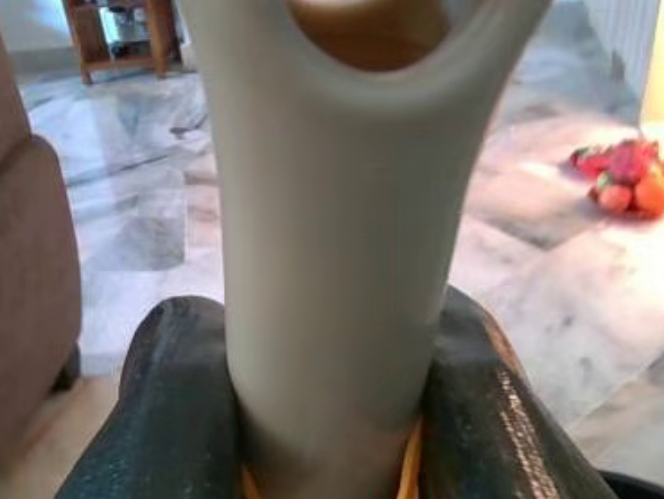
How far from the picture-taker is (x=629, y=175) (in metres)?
1.625

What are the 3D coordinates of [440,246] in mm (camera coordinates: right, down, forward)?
(10, 0, 67)

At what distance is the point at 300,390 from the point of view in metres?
0.067

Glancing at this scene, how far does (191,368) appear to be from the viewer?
0.071 m

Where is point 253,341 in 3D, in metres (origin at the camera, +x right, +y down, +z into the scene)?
(-0.007, 0.008, 0.067)

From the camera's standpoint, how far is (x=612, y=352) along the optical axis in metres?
1.282

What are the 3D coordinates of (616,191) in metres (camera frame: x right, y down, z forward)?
(0.597, -0.122, 1.627)

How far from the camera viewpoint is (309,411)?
0.225 ft

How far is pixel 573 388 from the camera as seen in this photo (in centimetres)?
121.6

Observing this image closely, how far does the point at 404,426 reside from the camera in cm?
7.3

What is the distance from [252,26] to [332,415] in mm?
37

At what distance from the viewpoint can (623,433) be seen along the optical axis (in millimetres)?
1125

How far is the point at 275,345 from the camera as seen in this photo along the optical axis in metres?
0.066
